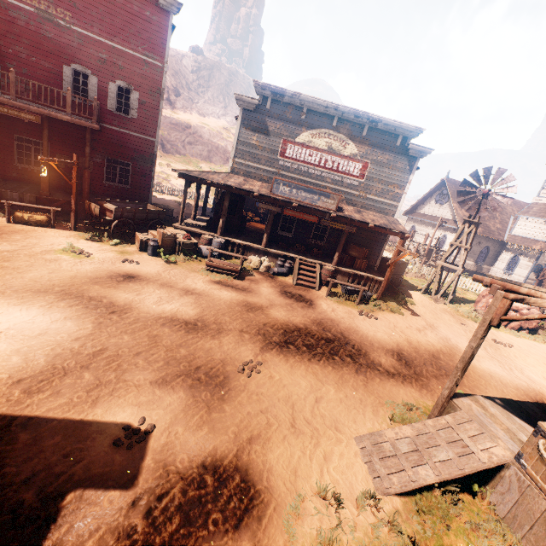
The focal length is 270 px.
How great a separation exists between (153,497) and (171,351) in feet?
10.6

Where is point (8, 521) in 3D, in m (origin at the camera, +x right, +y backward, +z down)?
(-3.06, -3.15, 2.87)

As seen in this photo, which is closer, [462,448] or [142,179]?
[462,448]

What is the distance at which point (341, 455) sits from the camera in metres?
5.10

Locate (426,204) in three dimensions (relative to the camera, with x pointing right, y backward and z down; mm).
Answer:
(20394, -36156, -9096)

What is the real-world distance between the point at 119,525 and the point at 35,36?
785 inches

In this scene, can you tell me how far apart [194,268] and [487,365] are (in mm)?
12384

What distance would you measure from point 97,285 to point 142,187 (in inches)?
439

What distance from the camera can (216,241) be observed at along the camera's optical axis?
1403 centimetres

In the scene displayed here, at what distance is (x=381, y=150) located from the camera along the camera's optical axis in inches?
584

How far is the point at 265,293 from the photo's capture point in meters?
11.6

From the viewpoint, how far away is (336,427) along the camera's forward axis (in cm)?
571

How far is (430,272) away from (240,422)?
26.9 meters

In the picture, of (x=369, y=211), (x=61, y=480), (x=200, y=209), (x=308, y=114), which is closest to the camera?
(x=61, y=480)

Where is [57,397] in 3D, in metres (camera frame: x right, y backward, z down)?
(-3.74, -4.74, 2.17)

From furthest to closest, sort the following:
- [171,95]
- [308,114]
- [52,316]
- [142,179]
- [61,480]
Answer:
1. [171,95]
2. [142,179]
3. [308,114]
4. [52,316]
5. [61,480]

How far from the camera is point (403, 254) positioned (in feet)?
41.7

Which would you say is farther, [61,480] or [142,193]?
[142,193]

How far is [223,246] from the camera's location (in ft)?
46.9

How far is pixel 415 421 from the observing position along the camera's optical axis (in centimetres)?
634

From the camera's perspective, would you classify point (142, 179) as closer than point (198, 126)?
Yes

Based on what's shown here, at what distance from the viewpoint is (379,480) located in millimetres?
4766

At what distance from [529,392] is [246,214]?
63.8ft
